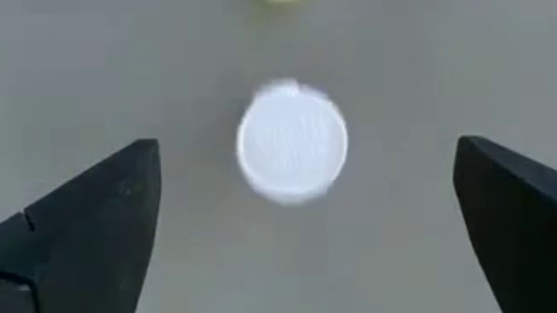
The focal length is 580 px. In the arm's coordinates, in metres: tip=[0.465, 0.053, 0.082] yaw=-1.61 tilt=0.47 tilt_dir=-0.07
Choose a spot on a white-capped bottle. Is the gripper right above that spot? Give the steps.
White-capped bottle: pixel (293, 140)
Where the gripper would land: (328, 174)
Error right in the image ≈ -0.007 m
Error up in the image ≈ 0.007 m
Image right, in the arm's axes = (cos(yaw), sin(yaw)) = (cos(-1.61), sin(-1.61)) = (-0.039, -0.999)
Image up, in the arm's axes = (-sin(yaw), cos(yaw)) = (0.999, -0.039)
Move = error right · image right + error up · image up = -0.007 · (-0.039, -0.999) + 0.007 · (0.999, -0.039) = (0.007, 0.007) m
New position = tip + move = (0.465, 0.053) + (0.007, 0.007) = (0.472, 0.060) m
Length of the move = √(0.007² + 0.007²) = 0.010 m
Lined up (within 0.02 m)? 0.010 < 0.02, so yes
